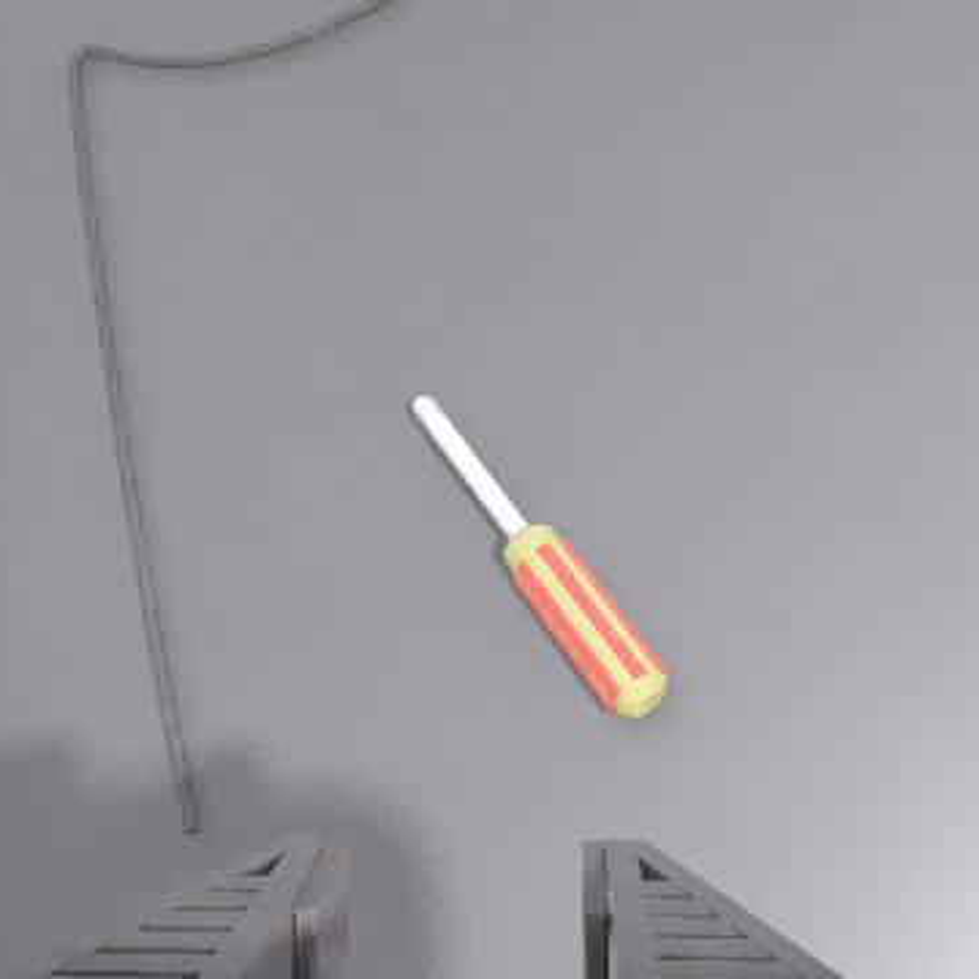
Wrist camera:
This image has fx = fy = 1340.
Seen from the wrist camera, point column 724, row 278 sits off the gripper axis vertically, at 8.5 cm up.
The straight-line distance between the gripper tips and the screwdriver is 23.8 cm.
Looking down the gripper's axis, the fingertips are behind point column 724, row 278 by 29.4 cm.
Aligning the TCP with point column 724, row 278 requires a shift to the right.
